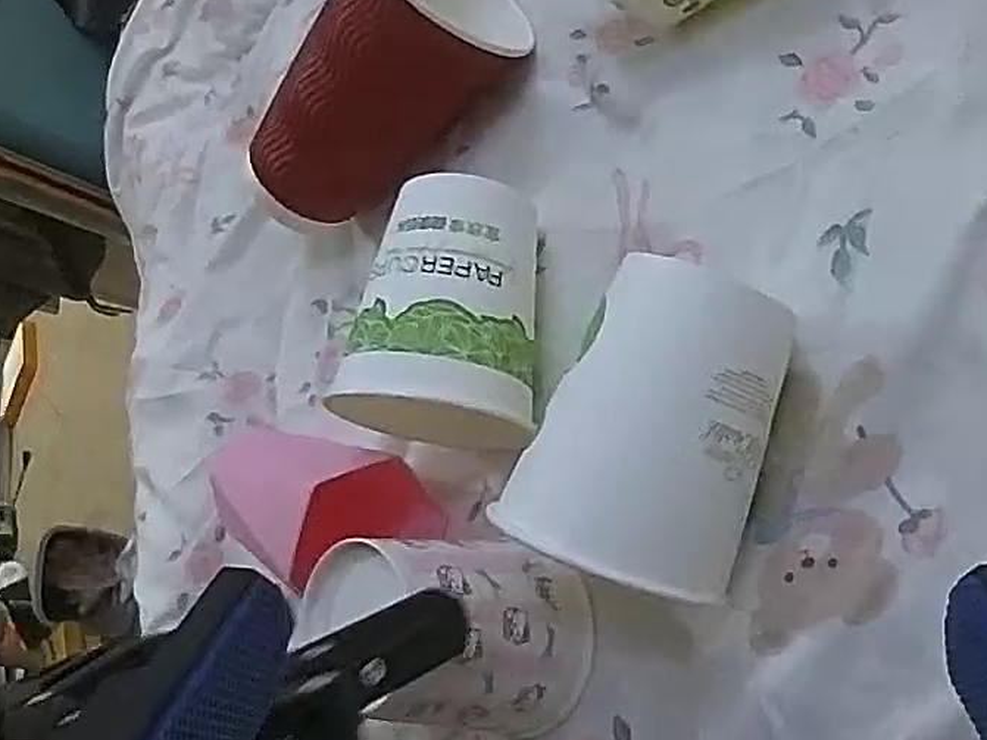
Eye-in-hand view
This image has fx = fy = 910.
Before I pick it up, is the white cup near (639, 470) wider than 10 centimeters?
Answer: no
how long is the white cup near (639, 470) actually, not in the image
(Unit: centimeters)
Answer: about 8.1 centimeters
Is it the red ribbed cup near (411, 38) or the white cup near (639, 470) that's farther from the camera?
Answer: the red ribbed cup
